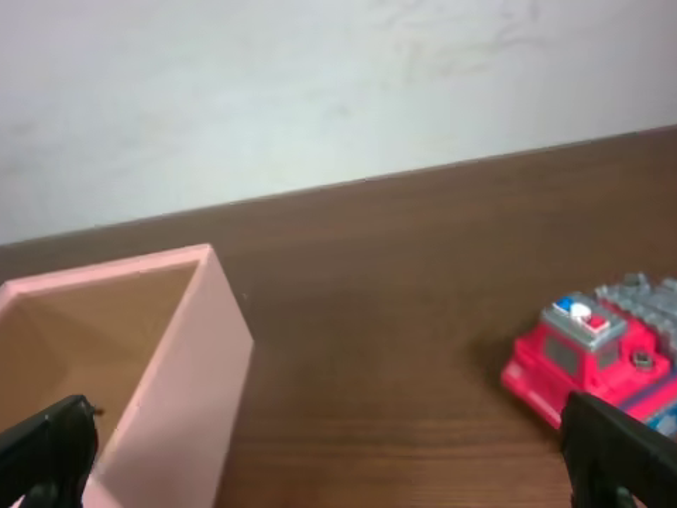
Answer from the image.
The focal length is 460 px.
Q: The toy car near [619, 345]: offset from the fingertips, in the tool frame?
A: 150 mm to the right, then 64 mm down, then 115 mm forward
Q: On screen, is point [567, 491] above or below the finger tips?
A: below
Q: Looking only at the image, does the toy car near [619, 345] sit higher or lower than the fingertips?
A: higher
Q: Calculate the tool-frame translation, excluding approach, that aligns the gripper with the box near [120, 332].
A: 170 mm to the left, then 155 mm down
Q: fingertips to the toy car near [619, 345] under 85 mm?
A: no
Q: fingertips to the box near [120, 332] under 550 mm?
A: yes
